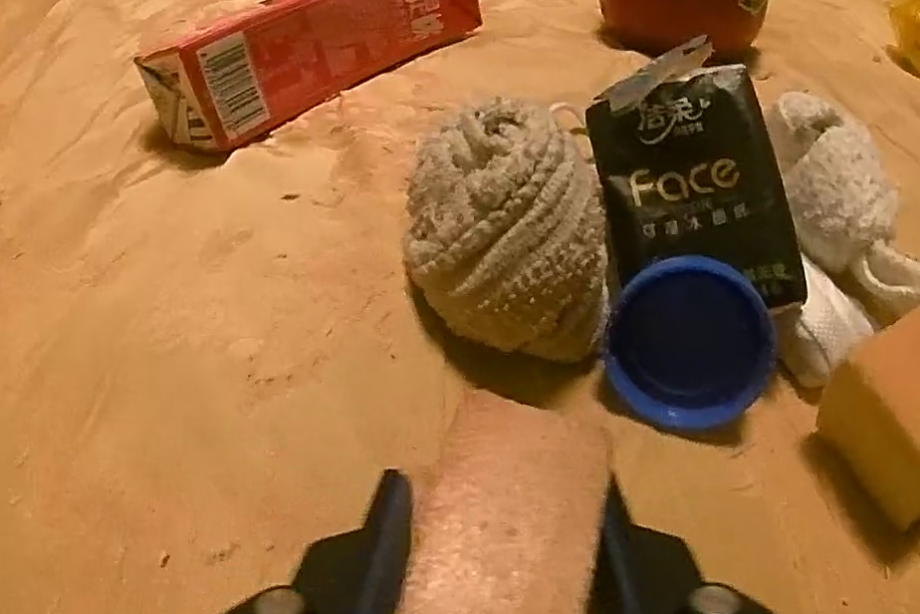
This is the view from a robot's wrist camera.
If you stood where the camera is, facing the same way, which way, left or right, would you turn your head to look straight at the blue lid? Right
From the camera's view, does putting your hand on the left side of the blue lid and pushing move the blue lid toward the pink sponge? No
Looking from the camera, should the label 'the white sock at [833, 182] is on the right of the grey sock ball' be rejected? No
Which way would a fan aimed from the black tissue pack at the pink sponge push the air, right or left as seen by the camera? Left
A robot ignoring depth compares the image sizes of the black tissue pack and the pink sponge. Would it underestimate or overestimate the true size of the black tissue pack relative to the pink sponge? Underestimate
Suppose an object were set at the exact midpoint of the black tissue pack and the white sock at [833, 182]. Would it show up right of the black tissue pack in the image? Yes
